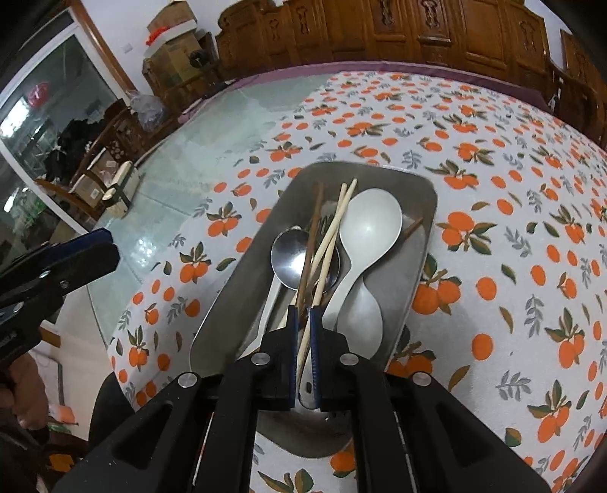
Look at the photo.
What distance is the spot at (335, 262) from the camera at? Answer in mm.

The spot at (335, 262) sits about 188 mm away.

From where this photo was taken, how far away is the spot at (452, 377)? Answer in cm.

12.7 cm or so.

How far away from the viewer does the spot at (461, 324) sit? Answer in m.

That's 0.144 m.

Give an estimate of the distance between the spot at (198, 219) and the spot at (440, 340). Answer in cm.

approx 32.2 cm

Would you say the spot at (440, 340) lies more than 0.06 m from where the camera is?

Yep

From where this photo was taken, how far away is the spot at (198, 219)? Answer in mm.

About 309 mm from the camera.

